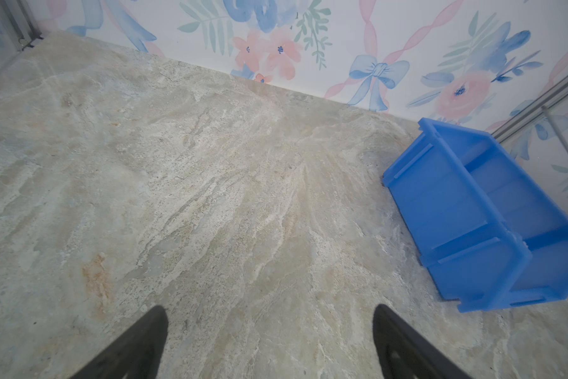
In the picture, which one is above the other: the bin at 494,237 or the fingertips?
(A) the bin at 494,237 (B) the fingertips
A
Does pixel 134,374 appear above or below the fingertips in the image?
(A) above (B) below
B
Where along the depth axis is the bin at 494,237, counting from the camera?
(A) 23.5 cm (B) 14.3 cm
A
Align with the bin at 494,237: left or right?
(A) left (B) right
B
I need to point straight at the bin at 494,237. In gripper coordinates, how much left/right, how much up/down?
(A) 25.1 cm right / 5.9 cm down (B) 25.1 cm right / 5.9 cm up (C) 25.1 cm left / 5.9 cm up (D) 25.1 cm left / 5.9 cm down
A
